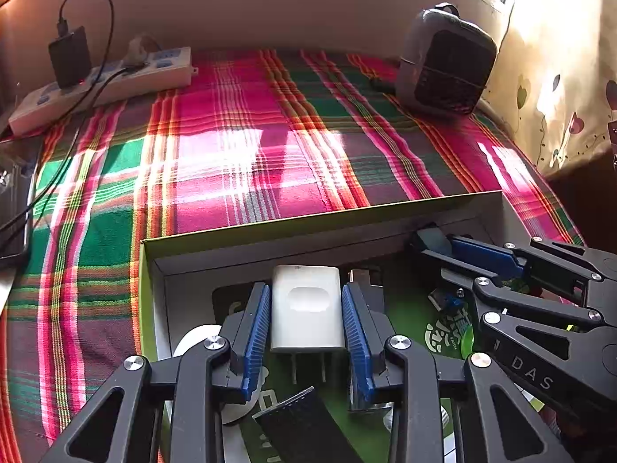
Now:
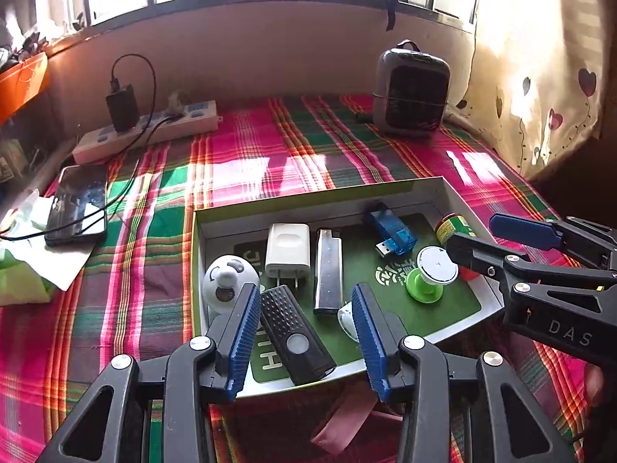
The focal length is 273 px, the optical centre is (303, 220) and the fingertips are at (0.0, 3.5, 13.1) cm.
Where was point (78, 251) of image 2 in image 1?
out of view
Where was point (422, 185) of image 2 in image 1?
[480, 200]
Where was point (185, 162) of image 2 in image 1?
[140, 133]
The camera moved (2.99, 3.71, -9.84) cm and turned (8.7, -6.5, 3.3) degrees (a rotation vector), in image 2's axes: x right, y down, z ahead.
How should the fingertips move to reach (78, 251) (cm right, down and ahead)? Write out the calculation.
Same point in image 1: out of view, so can't triangulate
Estimated depth ~ 20.1 cm
Right of the camera ~ -22.4 cm
Down from the camera ~ 3.1 cm
Offset = (right, down, depth) - fingertips = (-22.4, 3.1, 20.1) - (0.0, 3.5, 13.1) = (-22.4, -0.4, 7.0) cm
Is that point where the fingertips would close? no
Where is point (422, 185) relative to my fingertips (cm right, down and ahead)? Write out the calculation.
Same point in image 1: (480, 200)
Lens distortion: too large to triangulate
Estimated depth ~ 25.5 cm
Right of the camera ~ 11.9 cm
Down from the camera ~ -3.5 cm
Offset = (right, down, depth) - fingertips = (11.9, -3.5, 25.5) - (0.0, 3.5, 13.1) = (11.9, -7.0, 12.4) cm
Is that point where the fingertips would close? no
